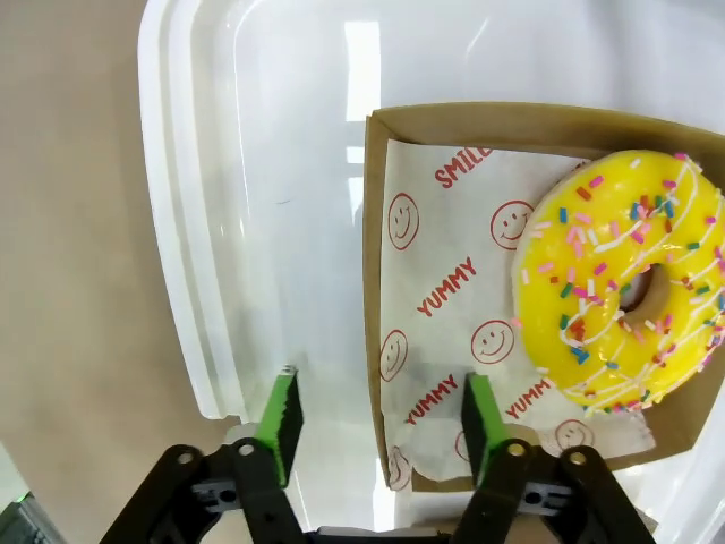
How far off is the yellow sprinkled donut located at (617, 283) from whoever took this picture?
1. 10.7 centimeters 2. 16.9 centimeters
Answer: 1
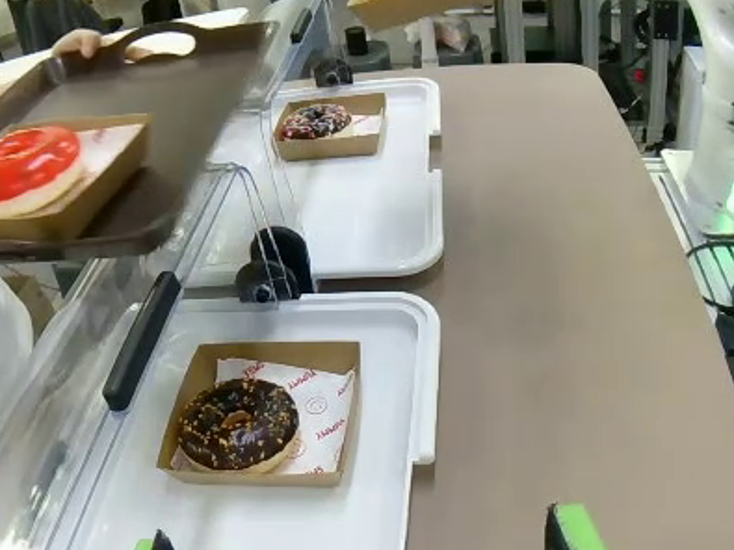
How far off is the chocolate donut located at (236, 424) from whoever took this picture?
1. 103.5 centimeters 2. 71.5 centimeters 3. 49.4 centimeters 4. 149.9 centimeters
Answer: 3
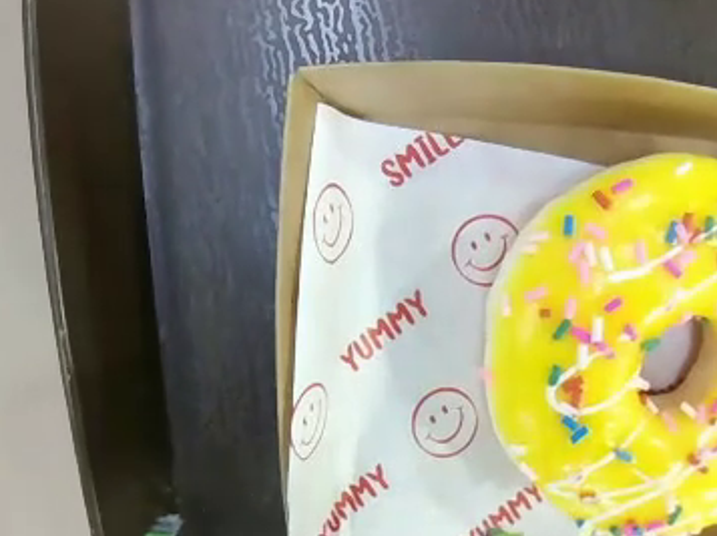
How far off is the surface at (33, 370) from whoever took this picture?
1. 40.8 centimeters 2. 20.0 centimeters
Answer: 1
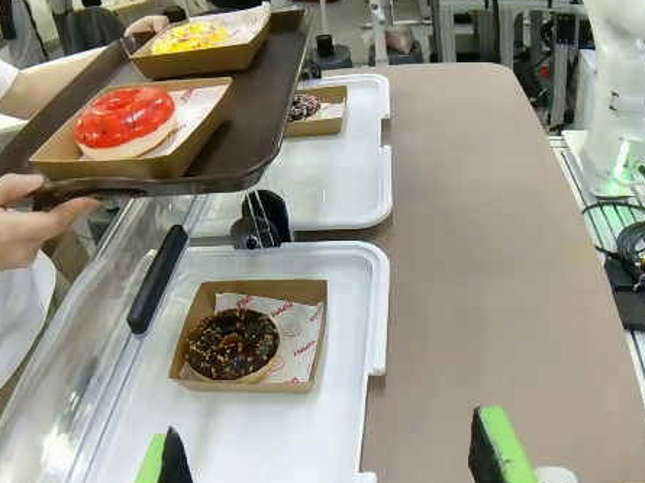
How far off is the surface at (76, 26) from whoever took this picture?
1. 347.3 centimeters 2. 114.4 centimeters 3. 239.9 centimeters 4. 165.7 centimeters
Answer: 1
